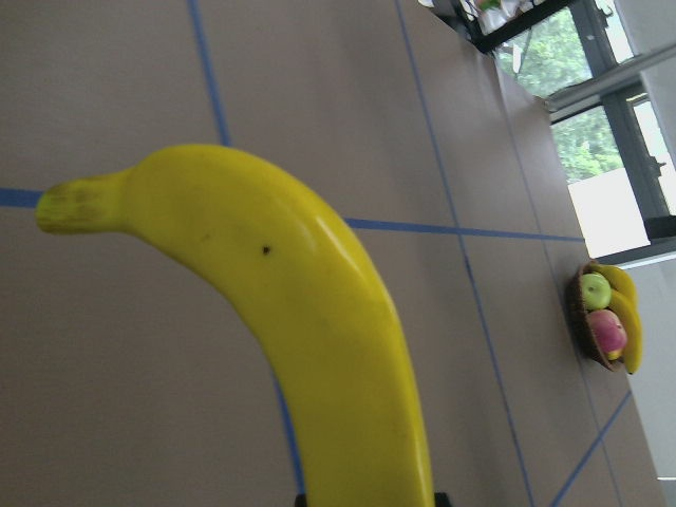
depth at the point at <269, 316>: 11.9 cm
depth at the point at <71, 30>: 31.3 cm
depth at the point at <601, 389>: 87.5 cm
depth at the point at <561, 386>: 73.7 cm
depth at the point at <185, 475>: 28.7 cm
